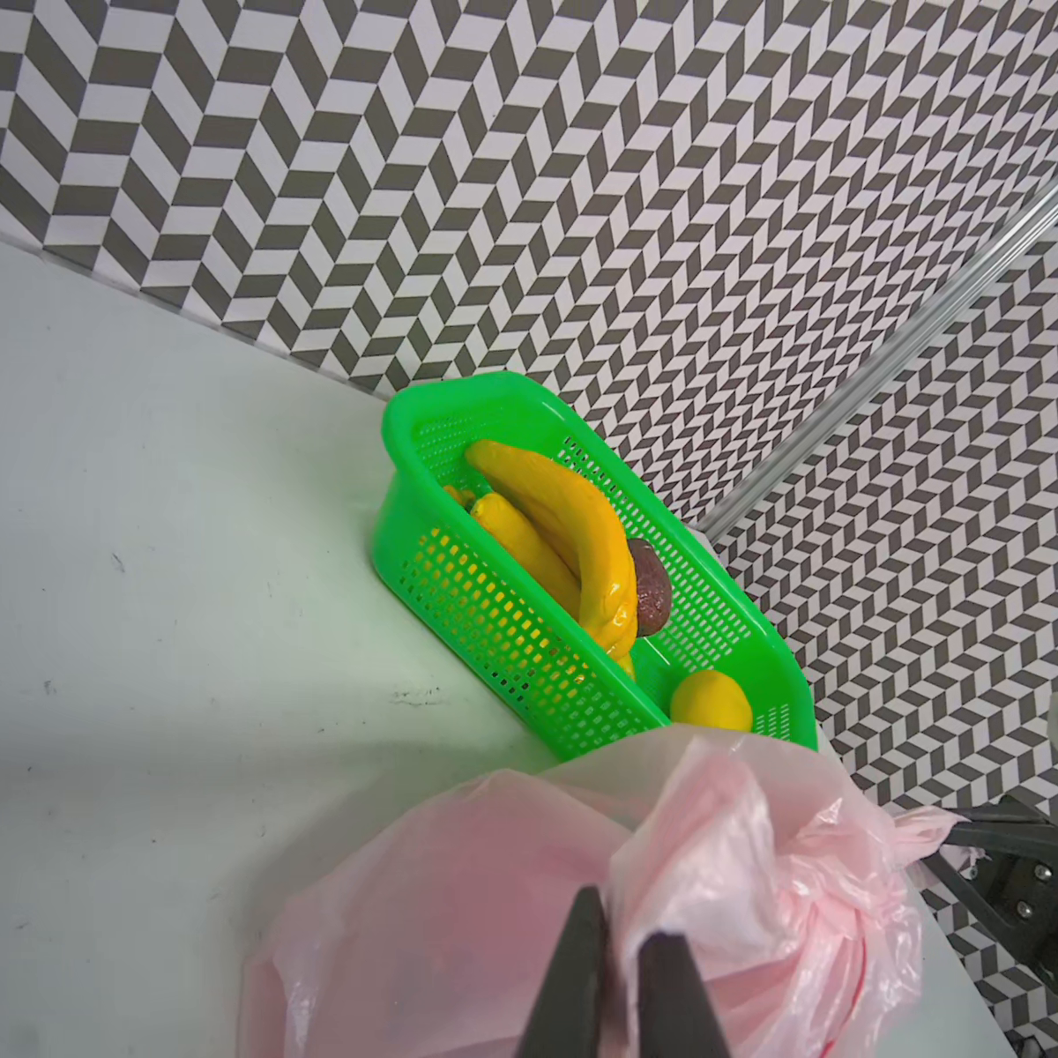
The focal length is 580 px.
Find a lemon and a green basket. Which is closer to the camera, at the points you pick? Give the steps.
Lemon: at (706, 703), depth ≈ 49.6 cm
Green basket: at (442, 560), depth ≈ 35.7 cm
Depths: 35.7 < 49.6
Closer to the camera: green basket
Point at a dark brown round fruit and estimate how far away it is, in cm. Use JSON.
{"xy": [653, 578], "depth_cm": 50.7}
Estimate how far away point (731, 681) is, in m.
0.517
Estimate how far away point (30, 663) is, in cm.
23.2
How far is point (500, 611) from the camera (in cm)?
35.9
